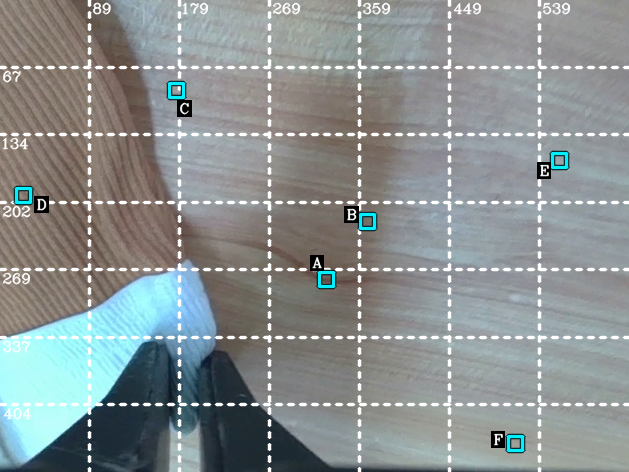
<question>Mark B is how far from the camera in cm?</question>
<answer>13.8 centimeters</answer>
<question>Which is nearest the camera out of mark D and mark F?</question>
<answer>mark D</answer>
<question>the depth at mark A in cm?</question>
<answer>14.2 centimeters</answer>
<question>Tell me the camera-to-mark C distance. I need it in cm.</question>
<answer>12.9 centimeters</answer>
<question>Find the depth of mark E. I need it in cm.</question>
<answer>13.5 centimeters</answer>
